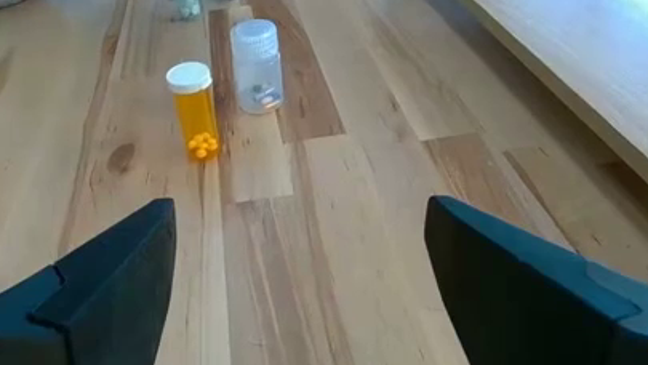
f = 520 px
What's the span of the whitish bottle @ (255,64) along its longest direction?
about 2.7 inches

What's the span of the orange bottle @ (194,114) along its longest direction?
about 2.6 inches

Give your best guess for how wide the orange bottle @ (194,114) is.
about 0.9 inches

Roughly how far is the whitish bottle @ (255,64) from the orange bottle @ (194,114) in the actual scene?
about 2.4 inches

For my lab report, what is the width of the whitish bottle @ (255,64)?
about 1.3 inches

